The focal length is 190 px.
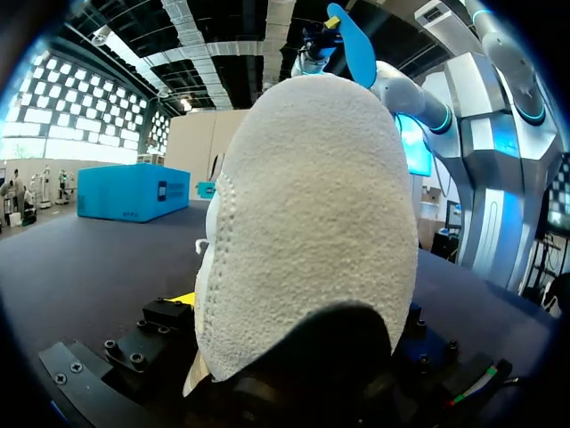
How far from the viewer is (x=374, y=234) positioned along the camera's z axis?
4.5 cm

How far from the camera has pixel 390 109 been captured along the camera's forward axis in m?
0.405

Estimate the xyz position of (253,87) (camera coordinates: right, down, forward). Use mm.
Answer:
(-881, -3788, 4474)

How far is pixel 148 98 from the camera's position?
154.17 inches

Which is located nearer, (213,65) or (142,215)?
(142,215)

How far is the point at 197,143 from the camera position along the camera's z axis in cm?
223.0

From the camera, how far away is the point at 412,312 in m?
0.063

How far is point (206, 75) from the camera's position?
11.352ft

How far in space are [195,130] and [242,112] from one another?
70.6cm

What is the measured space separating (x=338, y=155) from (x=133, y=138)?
6.542 metres

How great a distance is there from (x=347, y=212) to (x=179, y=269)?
0.205 metres

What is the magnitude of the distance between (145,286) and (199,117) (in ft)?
8.976

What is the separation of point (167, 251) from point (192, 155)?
2.464m

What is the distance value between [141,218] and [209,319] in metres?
0.444

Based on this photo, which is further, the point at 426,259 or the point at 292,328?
the point at 426,259

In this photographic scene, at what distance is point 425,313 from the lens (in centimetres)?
12.5

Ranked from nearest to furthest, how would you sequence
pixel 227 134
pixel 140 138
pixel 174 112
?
1. pixel 227 134
2. pixel 140 138
3. pixel 174 112

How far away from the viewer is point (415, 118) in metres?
0.419

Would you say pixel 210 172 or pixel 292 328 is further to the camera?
pixel 210 172

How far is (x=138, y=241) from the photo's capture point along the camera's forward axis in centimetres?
24.5

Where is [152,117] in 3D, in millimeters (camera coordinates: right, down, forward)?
(-4207, -3247, 4312)

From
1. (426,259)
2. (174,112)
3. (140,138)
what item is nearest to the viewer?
(426,259)

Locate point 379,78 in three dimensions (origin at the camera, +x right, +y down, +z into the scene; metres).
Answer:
(0.258, -0.377, 0.352)
